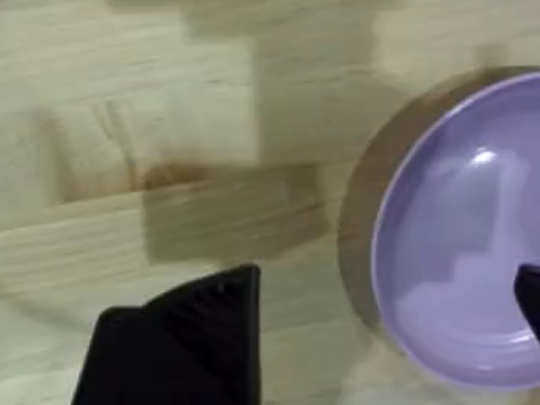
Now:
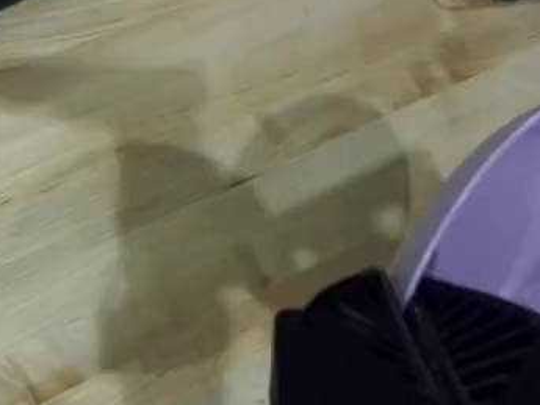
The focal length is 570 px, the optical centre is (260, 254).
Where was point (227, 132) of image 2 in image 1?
out of view
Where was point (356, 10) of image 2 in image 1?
out of view
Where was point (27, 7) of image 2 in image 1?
out of view
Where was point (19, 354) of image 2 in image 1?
[127, 106]
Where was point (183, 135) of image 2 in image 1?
out of view
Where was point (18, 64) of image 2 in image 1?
out of view
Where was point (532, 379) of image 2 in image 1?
on the gripper
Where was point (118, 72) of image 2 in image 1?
out of view
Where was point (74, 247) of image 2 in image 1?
out of view
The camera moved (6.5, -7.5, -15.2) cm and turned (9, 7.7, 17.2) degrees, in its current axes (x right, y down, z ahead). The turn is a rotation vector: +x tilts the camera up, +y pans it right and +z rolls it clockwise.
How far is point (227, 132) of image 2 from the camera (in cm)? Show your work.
Same point in image 1: out of view, so can't triangulate
Depth: about 45.2 cm
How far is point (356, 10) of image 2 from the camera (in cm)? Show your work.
Same point in image 1: out of view, so can't triangulate
Depth: about 47.4 cm
